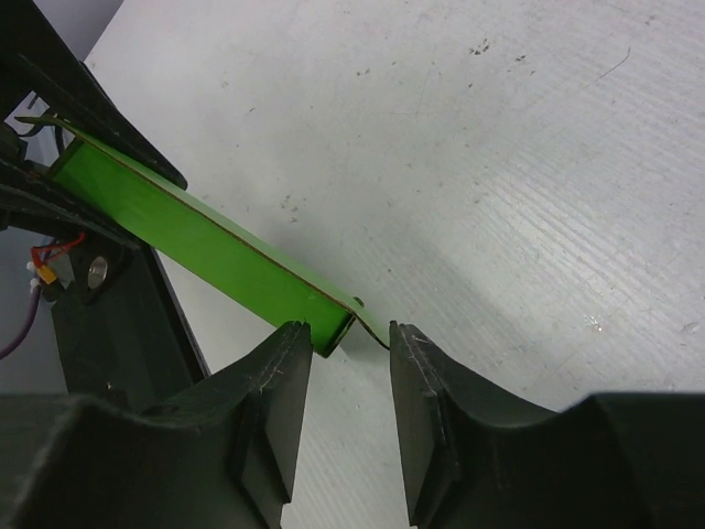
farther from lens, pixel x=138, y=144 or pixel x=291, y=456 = pixel x=138, y=144
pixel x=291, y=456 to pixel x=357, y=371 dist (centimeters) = 12.9
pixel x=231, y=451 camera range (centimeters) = 6.9
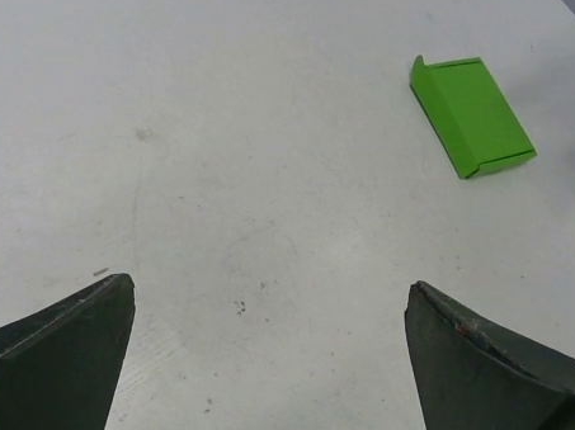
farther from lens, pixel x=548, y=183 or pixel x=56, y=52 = pixel x=548, y=183
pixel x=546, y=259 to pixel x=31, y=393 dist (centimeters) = 51.8
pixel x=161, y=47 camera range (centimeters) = 48.4
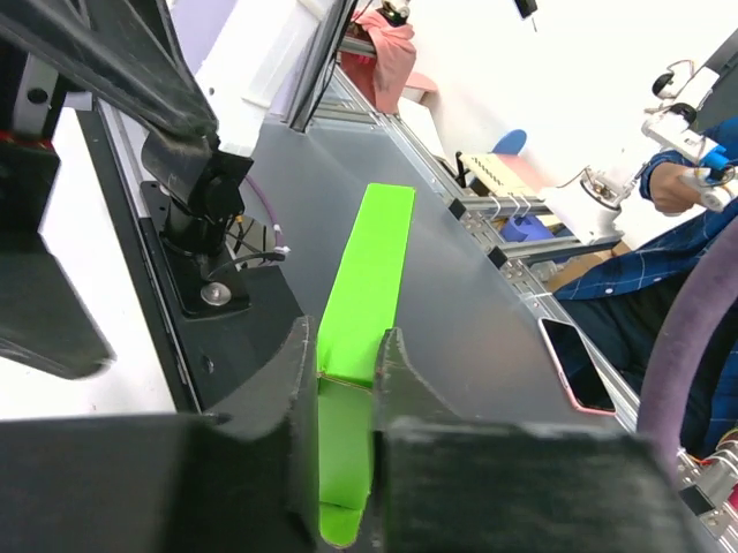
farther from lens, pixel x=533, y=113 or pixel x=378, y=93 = pixel x=533, y=113
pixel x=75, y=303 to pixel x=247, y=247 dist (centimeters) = 37.4
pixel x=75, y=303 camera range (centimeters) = 16.2
